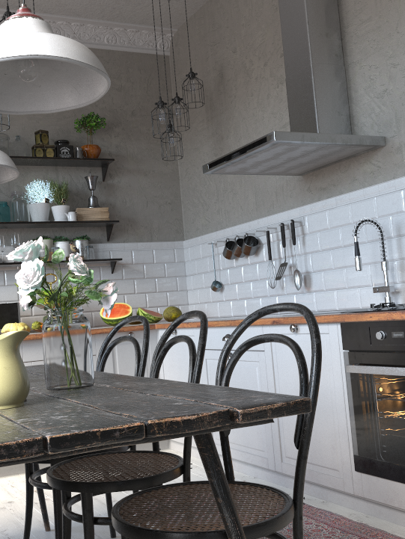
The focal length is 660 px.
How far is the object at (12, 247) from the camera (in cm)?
493.6
